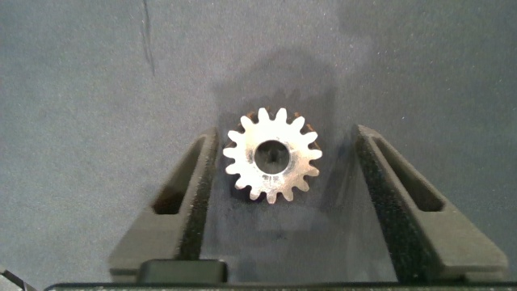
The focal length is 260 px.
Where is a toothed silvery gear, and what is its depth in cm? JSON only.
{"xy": [271, 153], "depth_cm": 12.0}
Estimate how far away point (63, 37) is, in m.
0.132
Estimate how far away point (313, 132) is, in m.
0.102
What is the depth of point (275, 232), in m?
0.146
